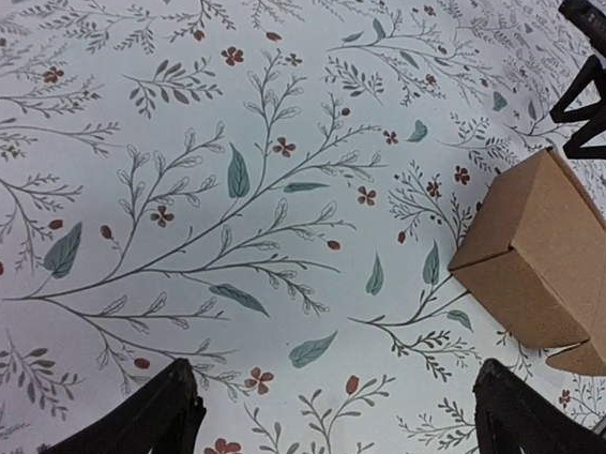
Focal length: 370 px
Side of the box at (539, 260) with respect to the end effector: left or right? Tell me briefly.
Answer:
Right, no doubt.
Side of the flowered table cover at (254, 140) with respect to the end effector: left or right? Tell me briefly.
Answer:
Left, no doubt.
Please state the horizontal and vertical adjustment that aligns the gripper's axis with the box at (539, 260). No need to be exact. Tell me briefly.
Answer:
Go 126 mm right and 34 mm down.
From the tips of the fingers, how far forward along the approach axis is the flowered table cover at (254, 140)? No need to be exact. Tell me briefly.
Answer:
The flowered table cover at (254, 140): 154 mm.
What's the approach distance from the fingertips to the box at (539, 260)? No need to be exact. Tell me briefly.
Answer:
104 mm forward.
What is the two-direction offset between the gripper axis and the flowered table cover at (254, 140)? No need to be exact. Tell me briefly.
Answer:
Move 51 mm left and 25 mm up.
